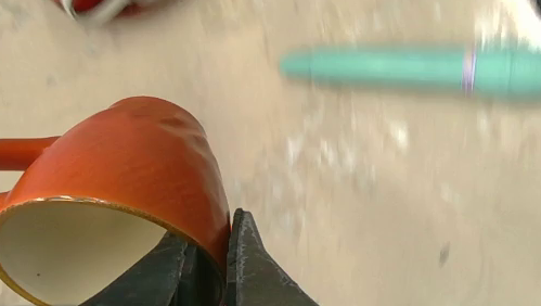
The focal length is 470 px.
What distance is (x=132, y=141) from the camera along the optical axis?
115 millimetres

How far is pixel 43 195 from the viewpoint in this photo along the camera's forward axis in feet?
0.341

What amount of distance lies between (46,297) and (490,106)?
0.380m

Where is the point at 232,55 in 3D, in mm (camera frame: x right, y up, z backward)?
(-42, 106, -506)

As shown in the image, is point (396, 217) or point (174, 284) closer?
point (174, 284)

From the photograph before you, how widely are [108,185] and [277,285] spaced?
0.044 m

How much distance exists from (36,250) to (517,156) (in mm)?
381

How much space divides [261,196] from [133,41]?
254 mm

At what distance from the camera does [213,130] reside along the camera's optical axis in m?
0.509

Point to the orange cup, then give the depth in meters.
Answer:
(102,174), 0.105 meters

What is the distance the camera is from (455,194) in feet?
1.352

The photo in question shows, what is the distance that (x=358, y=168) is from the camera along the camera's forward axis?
44.5 cm

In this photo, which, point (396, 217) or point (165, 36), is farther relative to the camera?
point (165, 36)

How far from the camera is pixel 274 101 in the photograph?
48.3 cm

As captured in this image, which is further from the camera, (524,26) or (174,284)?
(524,26)

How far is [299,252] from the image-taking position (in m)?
0.461

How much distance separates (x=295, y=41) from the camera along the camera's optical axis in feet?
1.573

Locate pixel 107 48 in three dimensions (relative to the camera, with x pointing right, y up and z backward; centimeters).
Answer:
(-20.7, 13.3, -57.6)
